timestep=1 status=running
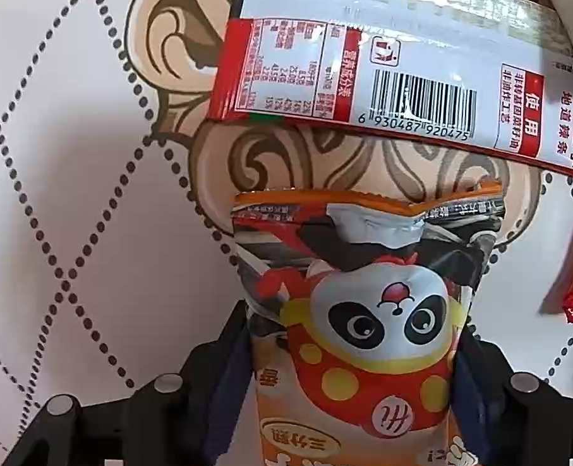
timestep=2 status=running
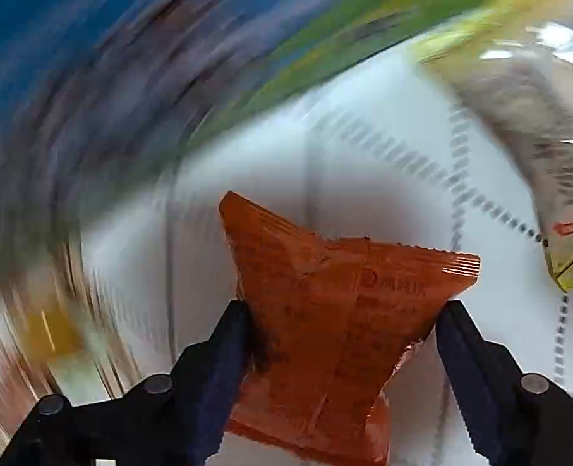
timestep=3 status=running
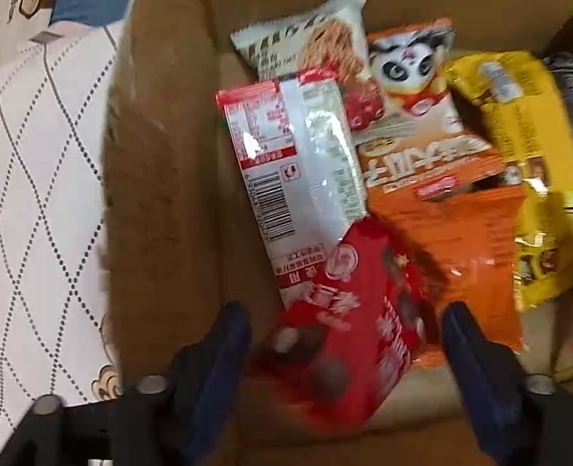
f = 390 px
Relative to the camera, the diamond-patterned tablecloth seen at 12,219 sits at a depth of twenty-five centimetres.
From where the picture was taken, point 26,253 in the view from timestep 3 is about twenty-five centimetres away.
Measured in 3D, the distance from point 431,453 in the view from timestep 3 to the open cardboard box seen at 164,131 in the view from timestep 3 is nineteen centimetres.
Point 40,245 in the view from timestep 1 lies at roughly thirteen centimetres from the camera.
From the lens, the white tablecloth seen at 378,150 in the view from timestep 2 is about fourteen centimetres away.
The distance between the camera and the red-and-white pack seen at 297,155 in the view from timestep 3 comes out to nineteen centimetres.
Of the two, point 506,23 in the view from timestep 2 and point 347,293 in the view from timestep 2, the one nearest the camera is point 347,293 in the view from timestep 2.
